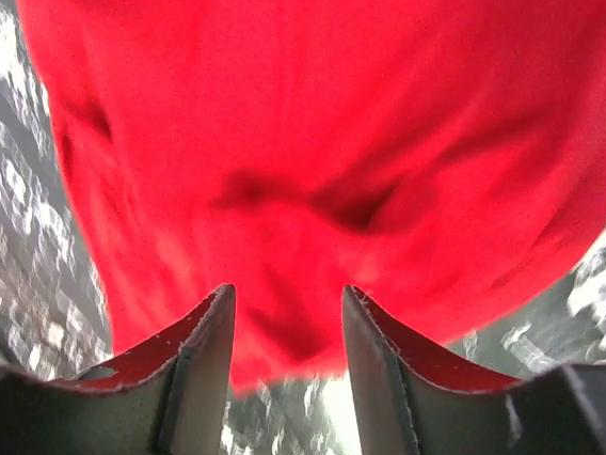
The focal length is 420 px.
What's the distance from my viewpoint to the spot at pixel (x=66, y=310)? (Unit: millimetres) 447mm or so.
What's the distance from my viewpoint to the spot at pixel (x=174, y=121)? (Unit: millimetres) 265mm or so.
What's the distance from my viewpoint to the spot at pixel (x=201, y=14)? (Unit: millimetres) 230mm or so.
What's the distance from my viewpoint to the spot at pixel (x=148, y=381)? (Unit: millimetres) 67mm or so.
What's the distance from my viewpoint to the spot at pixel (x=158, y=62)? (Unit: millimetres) 250mm or so.
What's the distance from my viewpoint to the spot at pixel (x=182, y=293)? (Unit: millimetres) 339mm or so.
